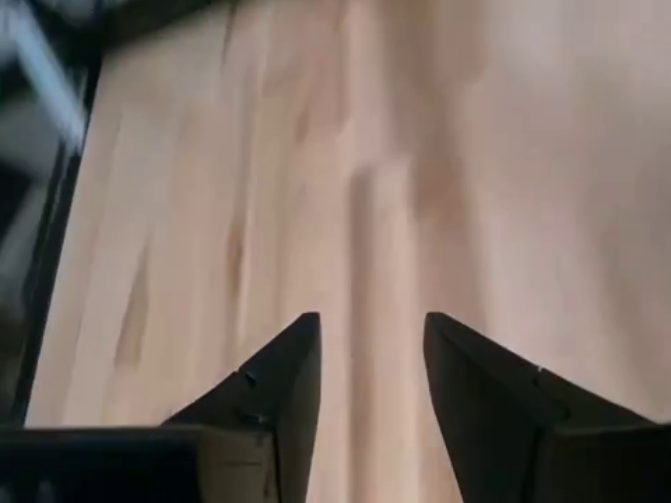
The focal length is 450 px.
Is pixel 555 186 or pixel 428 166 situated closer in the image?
pixel 555 186

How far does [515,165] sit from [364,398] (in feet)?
0.545

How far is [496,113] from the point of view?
28.8cm

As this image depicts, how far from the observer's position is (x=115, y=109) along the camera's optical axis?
19.36 inches

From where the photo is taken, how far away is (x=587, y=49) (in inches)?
10.80

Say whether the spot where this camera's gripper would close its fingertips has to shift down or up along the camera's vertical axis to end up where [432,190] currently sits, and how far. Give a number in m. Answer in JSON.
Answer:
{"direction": "up", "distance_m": 0.058}

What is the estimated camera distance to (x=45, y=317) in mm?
428

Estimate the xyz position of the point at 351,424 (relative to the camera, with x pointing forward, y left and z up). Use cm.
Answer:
(26.7, -1.0, -10.2)

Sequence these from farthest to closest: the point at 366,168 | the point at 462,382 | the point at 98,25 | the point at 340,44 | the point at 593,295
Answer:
the point at 98,25 → the point at 340,44 → the point at 366,168 → the point at 593,295 → the point at 462,382

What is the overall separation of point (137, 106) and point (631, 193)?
0.450 metres

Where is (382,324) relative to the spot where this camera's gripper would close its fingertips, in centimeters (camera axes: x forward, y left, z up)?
(16.9, -1.9, -2.6)

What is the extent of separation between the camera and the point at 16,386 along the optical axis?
41.0 cm

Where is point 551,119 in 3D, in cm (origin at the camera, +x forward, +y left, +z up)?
(27.1, -12.9, 7.9)

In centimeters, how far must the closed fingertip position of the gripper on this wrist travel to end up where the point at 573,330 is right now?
16.7

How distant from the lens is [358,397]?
10.65 inches

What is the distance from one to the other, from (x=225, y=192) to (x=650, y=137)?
29.2 cm

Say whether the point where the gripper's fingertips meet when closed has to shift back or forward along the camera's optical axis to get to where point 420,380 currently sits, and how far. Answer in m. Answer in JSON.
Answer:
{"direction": "forward", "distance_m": 0.148}

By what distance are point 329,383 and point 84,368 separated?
0.773 feet

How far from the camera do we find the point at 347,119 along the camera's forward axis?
1.120 ft

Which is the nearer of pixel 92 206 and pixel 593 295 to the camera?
pixel 593 295

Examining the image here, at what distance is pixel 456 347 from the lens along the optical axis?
8.3 centimetres

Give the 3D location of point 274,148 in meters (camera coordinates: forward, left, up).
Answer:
(0.365, 0.049, 0.083)

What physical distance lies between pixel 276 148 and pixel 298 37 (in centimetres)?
11.0

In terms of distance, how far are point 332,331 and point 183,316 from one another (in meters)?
0.130

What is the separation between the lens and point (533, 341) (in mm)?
238

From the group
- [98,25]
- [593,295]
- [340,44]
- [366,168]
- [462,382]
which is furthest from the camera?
[98,25]
